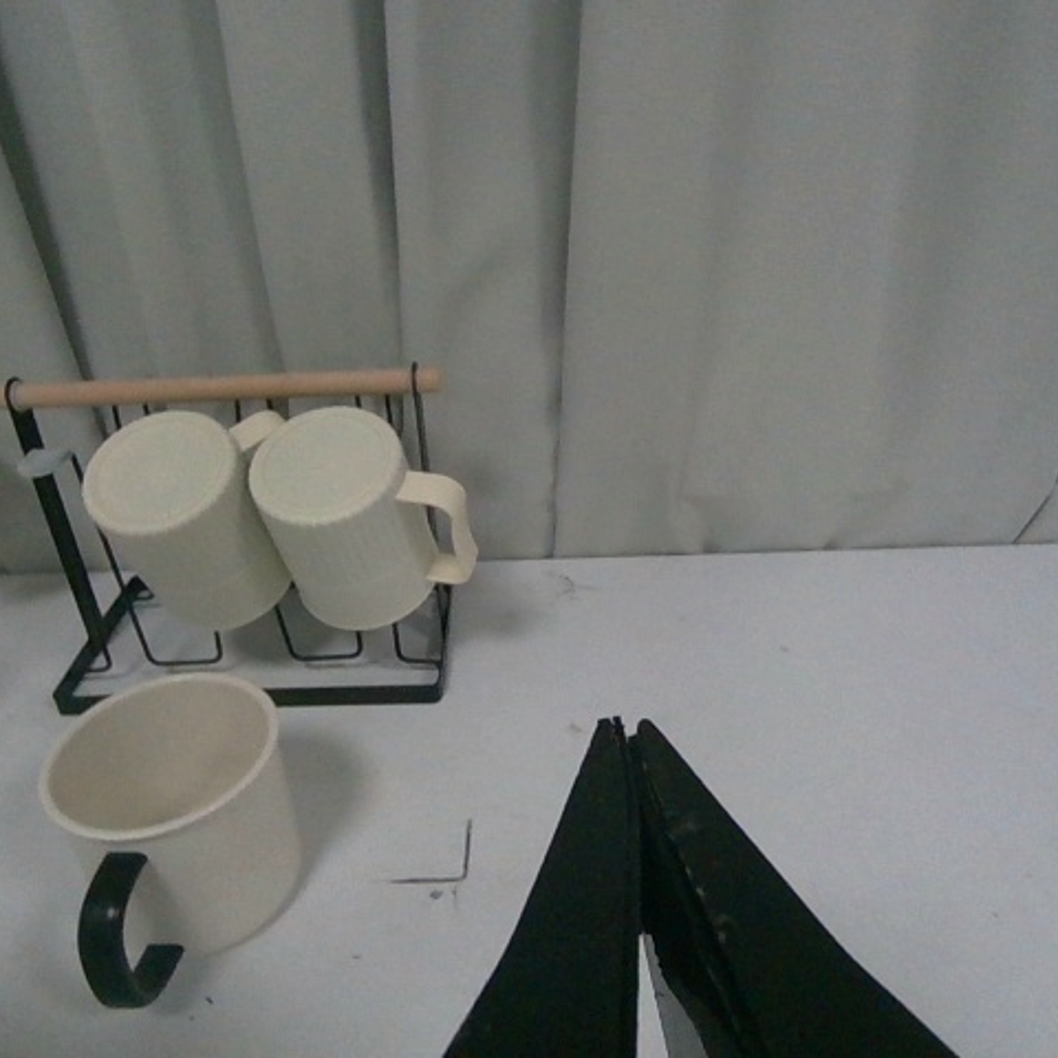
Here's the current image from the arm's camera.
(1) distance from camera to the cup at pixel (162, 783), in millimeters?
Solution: Roughly 408 mm.
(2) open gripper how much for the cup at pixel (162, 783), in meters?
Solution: Roughly 0.08 m.
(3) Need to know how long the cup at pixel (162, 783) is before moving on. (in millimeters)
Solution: Roughly 116 mm.
